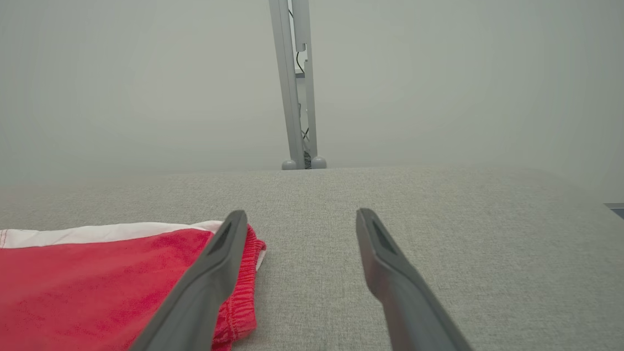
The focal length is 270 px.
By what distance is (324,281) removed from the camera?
21.4cm

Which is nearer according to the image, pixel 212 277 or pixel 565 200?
pixel 212 277

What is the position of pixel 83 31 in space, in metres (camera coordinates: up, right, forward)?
(0.311, -0.492, 0.564)

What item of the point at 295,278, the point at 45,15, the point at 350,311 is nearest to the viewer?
the point at 350,311

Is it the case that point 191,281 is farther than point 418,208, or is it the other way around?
point 418,208

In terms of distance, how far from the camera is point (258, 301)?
0.653 ft

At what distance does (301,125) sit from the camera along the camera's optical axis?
0.68 metres

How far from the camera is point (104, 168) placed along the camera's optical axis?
728 millimetres

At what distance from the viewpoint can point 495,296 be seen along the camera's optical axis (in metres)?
0.20

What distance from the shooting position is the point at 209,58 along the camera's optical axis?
1.945ft

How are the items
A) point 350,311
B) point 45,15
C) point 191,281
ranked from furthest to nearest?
point 45,15
point 350,311
point 191,281

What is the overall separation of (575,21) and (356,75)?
42.1 cm

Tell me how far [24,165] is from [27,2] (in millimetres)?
458

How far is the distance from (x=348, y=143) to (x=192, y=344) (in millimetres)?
655

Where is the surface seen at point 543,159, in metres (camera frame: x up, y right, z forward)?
(0.038, 0.562, 0.681)

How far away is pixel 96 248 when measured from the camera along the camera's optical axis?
9.32 inches

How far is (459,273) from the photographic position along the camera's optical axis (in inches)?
8.58

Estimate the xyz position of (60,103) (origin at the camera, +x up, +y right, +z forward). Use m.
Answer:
(0.181, -0.623, 0.639)

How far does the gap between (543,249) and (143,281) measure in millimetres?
337

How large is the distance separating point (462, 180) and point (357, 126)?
348 millimetres

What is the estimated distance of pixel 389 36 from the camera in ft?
1.86

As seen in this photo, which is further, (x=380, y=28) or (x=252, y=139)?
(x=252, y=139)

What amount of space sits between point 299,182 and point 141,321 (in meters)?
0.23
